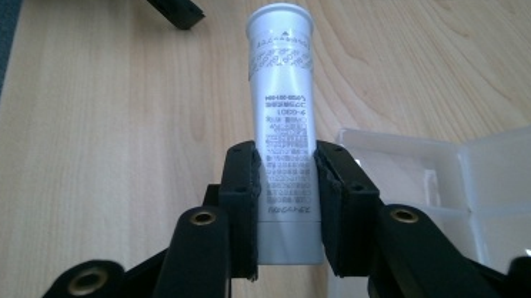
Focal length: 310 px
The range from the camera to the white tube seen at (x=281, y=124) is 9.5 cm.
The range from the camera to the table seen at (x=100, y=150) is 18.9 cm.
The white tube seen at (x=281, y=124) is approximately 1.8 cm in width.
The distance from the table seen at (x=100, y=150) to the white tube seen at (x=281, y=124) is 14.0 cm.
